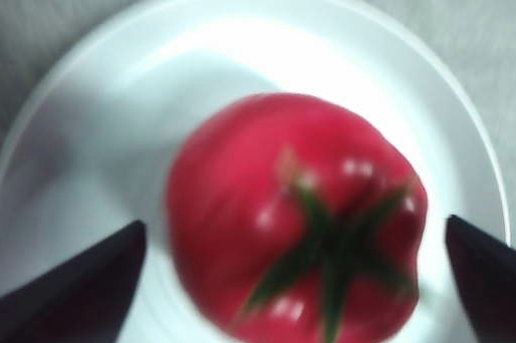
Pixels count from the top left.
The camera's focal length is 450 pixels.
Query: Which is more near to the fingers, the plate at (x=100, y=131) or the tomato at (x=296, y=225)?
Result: The tomato.
